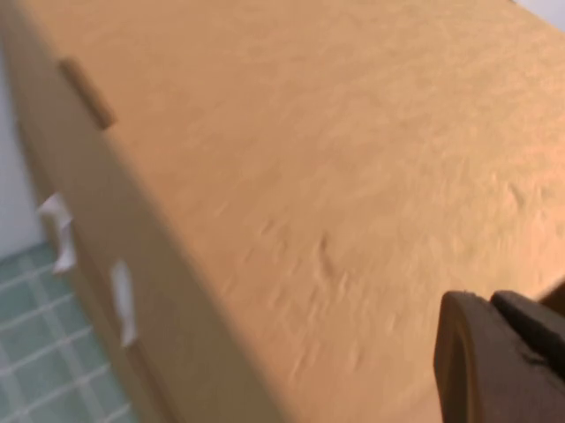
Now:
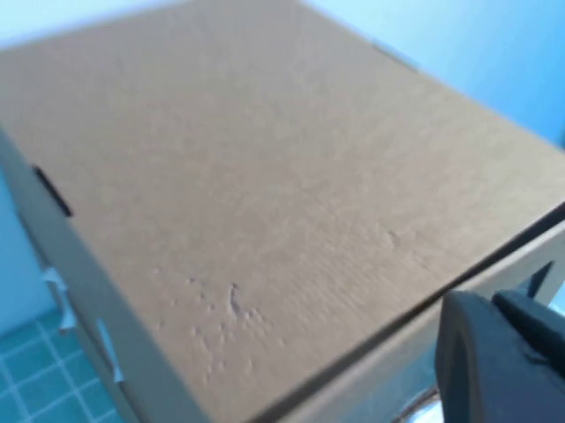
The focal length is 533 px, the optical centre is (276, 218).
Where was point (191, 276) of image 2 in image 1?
[266, 220]
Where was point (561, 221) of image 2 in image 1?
out of view
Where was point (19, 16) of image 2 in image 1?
out of view
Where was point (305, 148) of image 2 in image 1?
[392, 73]
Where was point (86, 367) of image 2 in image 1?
[77, 314]
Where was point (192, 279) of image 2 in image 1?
[269, 226]
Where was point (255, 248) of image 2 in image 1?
[345, 191]
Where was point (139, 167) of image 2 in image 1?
[187, 74]
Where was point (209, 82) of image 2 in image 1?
out of view
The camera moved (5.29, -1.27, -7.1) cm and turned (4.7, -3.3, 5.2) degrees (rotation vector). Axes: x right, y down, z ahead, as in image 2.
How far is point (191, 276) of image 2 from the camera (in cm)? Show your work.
Same point in image 1: (266, 220)
Lens distortion: small
With the camera's turn undone = (266, 220) rotated by (-4.7, 3.3, -5.2) degrees = (299, 263)
Disparity in x = 299 - 191 = 108 px
Pixels from centre = 299 - 276 = 23 px
Depth = (focal length * move right - pixels from centre * move ahead) / disparity = (533 * 5.29 - 23 * (-7.1)) / 108 = (2819.57 - (-163.3)) / 108 = 2982.87 / 108 = 27.6 cm
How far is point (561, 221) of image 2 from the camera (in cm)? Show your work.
Same point in image 1: out of view, so can't triangulate
Estimated depth ≈ 32.3 cm
